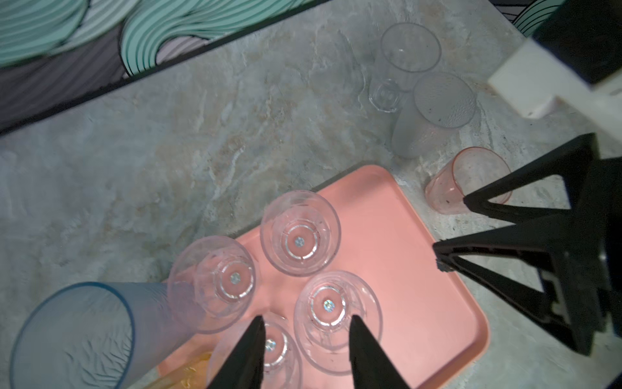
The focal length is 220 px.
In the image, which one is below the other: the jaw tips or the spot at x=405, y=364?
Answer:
The spot at x=405, y=364
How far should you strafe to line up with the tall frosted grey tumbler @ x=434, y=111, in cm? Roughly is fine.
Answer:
Right 15cm
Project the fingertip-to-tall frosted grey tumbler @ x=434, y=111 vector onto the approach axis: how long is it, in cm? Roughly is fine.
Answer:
22cm
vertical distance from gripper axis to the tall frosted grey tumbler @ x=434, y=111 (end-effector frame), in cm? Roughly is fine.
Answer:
Up 6cm
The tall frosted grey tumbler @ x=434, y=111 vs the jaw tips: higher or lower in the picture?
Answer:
Higher
